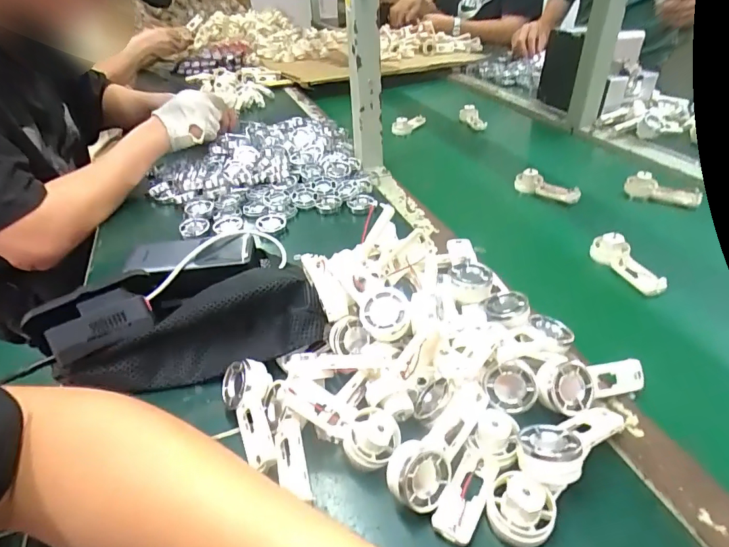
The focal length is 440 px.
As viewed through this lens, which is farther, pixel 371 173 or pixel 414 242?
pixel 371 173

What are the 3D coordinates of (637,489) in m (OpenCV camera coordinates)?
(0.183, 0.145, 0.295)

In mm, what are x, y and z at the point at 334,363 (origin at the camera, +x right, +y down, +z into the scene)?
(-24, 71, 345)

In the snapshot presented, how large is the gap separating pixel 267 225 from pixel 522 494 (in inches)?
17.32

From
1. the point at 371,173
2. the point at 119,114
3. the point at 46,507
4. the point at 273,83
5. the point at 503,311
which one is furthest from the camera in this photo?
the point at 273,83

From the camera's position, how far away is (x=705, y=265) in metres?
0.525

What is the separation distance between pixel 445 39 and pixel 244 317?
1.251m

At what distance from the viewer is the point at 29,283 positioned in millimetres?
720

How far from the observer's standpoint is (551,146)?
2.818 feet

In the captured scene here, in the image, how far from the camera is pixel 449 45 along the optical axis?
4.403 ft

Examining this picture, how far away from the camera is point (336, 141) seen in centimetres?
78.0

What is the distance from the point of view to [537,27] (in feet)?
4.269

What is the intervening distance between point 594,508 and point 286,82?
3.745ft

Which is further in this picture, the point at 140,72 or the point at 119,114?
the point at 140,72

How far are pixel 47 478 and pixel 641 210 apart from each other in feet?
2.279

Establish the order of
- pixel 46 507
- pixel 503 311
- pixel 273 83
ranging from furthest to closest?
1. pixel 273 83
2. pixel 503 311
3. pixel 46 507

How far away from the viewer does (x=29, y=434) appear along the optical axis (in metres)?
0.247

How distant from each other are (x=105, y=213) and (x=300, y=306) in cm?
40.5

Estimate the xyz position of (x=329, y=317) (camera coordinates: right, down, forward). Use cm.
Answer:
(-3.1, 3.9, 38.8)

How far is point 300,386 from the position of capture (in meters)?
0.330

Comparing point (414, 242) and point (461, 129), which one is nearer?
point (414, 242)

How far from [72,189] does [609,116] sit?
2.934ft

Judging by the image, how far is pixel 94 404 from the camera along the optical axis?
0.888 feet
